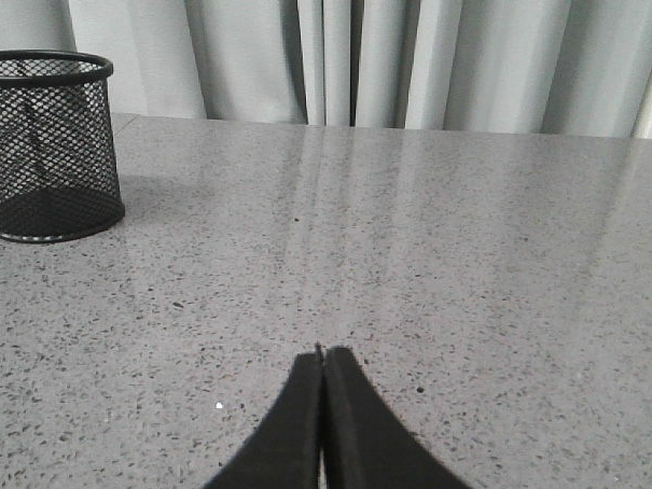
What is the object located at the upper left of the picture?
It is a round mesh container, resembling a pencil cup or a small wastebasket.
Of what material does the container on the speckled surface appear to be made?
Black metal mesh
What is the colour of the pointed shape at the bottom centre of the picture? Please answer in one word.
Black
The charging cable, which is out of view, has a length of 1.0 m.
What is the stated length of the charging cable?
1.0 m
What translation of the gripper, in its own frame, lands the fingertips on the bucket at (x=47, y=144) (millimetres)?
151 to the left / 21 up / 199 forward
